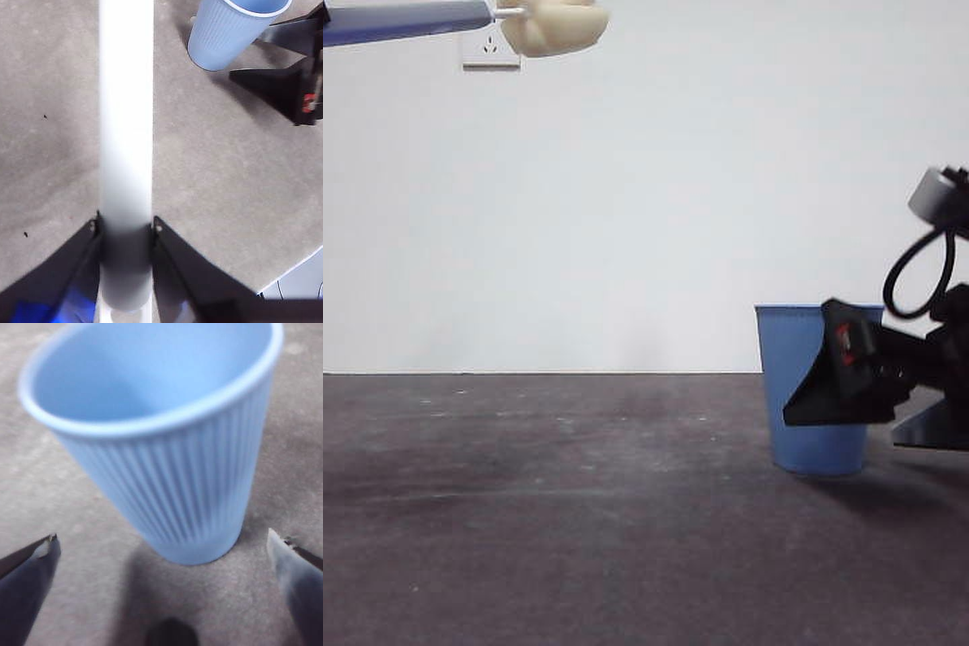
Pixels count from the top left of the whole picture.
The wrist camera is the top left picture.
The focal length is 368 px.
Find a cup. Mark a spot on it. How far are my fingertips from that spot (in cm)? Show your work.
Where the fingertips would meet: at (125, 229), depth ≈ 13.3 cm
Cup: at (237, 15), depth ≈ 34.7 cm
Ahead = object depth - fingertip depth = 34.7 - 13.3 = 21.4 cm
Right of the fingertips ≈ 10.4 cm
Down from the fingertips ≈ -15.7 cm
Total distance = √(ahead² + right² + down²) = √(21.4² + 10.4² + (-15.7)²) = 28.5 cm
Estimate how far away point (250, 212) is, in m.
0.38
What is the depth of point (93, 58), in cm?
41.8
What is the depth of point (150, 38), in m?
0.12
